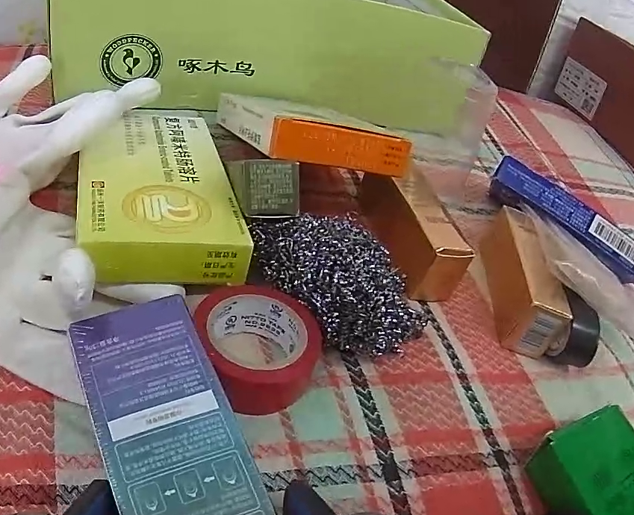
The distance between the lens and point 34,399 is 7 inches.
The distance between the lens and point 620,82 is 21 inches.
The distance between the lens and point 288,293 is 9 inches.
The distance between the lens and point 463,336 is 10 inches.
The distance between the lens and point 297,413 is 8 inches.
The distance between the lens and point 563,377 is 10 inches.
